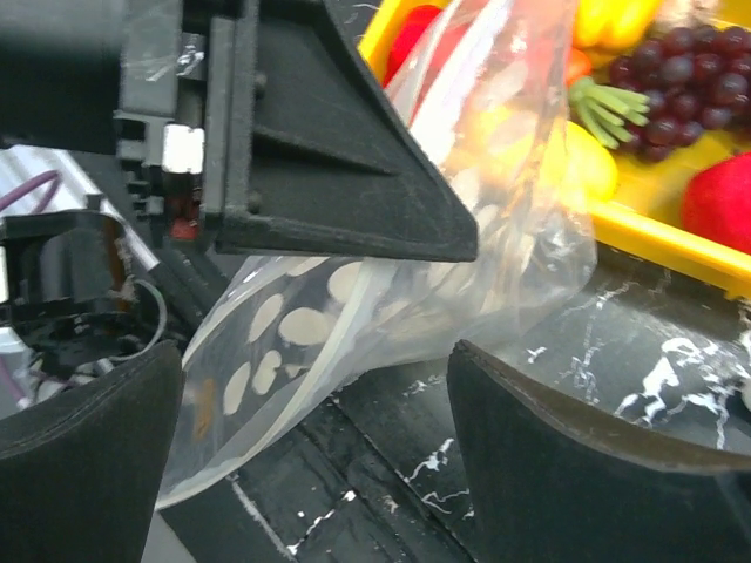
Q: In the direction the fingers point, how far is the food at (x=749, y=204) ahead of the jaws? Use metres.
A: around 0.152 m
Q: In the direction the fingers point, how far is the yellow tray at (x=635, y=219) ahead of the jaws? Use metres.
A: around 0.155 m
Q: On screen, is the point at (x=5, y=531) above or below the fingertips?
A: below
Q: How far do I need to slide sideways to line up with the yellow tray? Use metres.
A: right by 0.205 m
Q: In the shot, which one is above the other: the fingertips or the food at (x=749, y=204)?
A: the food at (x=749, y=204)
